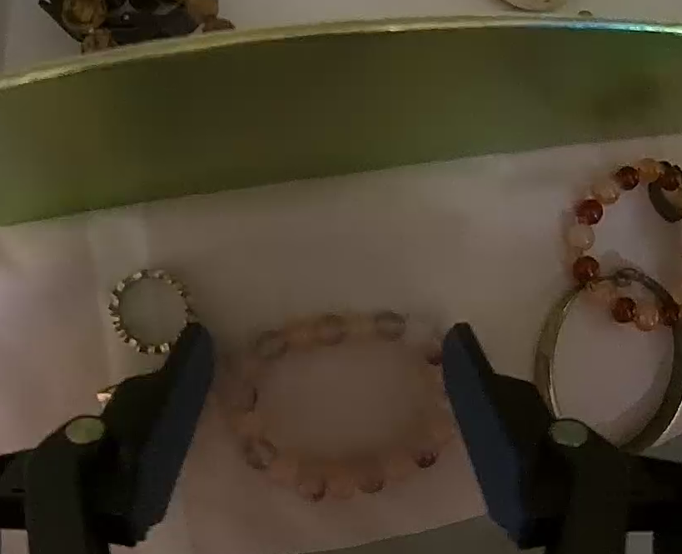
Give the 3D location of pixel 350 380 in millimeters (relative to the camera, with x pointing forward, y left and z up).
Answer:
(129, -3, -26)

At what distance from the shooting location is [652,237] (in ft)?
0.49

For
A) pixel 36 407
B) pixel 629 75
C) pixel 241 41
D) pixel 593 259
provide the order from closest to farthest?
pixel 241 41 → pixel 629 75 → pixel 36 407 → pixel 593 259

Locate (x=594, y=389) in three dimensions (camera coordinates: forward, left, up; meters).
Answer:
(0.139, -0.076, -0.036)

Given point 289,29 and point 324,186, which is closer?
point 289,29

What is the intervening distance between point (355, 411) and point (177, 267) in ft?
0.19

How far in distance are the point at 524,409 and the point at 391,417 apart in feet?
0.16

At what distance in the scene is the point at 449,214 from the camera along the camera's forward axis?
0.452ft

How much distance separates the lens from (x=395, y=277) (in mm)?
134

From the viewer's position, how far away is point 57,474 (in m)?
0.07

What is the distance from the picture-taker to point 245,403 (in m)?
0.12

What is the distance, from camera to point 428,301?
0.13 meters

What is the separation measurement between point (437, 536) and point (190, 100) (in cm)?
12.4

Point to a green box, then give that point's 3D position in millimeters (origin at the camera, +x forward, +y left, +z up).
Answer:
(291,107), at (84, 9, 29)

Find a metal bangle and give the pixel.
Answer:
(615, 373)

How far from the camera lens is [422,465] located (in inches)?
5.09

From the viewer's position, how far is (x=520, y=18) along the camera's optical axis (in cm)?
6.6

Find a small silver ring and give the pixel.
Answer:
[151, 311]

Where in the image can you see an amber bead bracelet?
(633,247)

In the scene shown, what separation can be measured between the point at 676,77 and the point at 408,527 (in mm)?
133

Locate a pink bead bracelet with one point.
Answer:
(338, 410)

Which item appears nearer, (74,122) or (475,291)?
(74,122)
